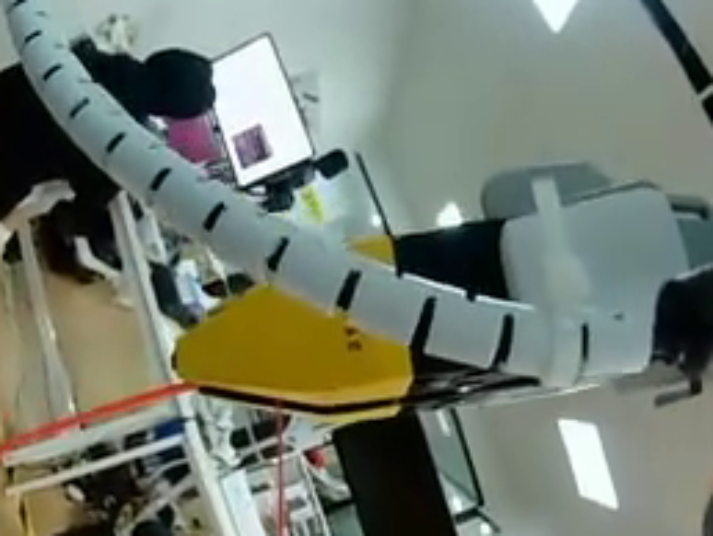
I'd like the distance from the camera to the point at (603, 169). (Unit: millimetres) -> Approximately 2418mm.
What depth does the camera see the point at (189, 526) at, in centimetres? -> Approximately 322.2cm.
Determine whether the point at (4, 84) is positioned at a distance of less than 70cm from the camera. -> No.
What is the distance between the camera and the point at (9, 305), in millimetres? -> Approximately 2186mm.
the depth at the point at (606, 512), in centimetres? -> Approximately 329.4cm.
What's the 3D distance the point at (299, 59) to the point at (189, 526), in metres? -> Approximately 3.318m.
